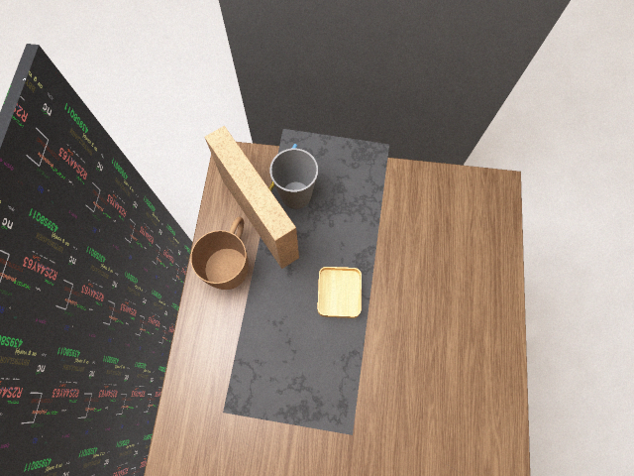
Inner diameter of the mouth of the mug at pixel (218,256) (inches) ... 3.4 inches
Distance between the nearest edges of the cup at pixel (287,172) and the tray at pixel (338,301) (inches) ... 4.8 inches
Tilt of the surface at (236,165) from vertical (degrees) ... 90°
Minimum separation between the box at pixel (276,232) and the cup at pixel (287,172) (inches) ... 0.9 inches
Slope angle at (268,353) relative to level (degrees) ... 0°
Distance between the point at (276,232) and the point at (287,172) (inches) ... 7.8 inches
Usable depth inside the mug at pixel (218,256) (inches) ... 3.0 inches
